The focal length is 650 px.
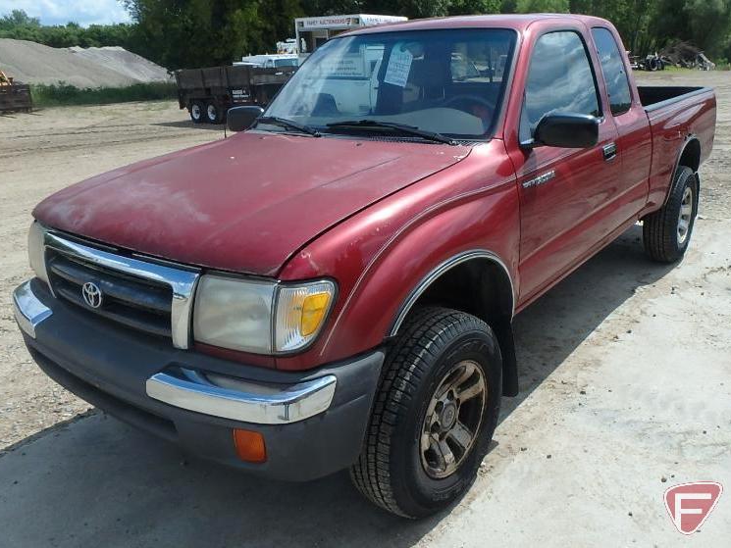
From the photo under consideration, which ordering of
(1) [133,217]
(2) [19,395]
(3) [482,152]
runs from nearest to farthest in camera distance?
(1) [133,217] < (3) [482,152] < (2) [19,395]

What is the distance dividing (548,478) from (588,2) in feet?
201

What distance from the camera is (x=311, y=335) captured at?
6.79 feet

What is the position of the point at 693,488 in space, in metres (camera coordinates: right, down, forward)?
(1.39, 0.91, 2.77)

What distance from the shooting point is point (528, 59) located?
3.25m

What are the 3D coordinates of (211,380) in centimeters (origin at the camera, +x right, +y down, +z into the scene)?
(-49, 34, 209)

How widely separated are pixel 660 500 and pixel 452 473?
872 mm

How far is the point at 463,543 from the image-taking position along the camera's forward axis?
253 centimetres

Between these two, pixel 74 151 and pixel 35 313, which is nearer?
pixel 35 313

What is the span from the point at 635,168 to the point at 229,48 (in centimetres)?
3173

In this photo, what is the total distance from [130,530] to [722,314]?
3866 millimetres

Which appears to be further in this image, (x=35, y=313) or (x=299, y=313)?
(x=35, y=313)

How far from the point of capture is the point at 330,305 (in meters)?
2.09

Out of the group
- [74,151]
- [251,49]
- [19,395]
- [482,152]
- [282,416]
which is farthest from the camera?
[251,49]

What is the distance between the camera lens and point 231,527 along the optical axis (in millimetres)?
2652

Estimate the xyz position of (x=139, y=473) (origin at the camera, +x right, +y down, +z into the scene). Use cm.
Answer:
(-104, 92, 301)

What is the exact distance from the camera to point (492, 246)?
2772 millimetres

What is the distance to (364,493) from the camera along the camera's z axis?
8.09ft

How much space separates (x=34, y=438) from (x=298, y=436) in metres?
1.96

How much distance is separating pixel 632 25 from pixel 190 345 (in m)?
63.7

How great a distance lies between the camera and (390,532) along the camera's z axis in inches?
103

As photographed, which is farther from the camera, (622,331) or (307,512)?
(622,331)

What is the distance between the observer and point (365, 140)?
123 inches
